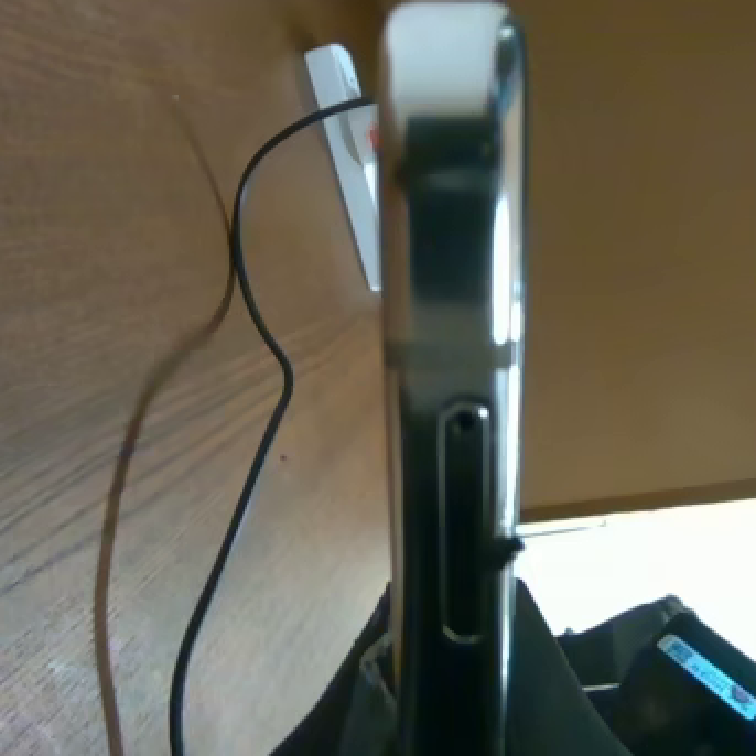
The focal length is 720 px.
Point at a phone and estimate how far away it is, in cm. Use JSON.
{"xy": [463, 87], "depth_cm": 5.3}
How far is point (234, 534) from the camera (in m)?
0.33
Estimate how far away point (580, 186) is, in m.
0.88
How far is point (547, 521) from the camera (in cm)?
103.2
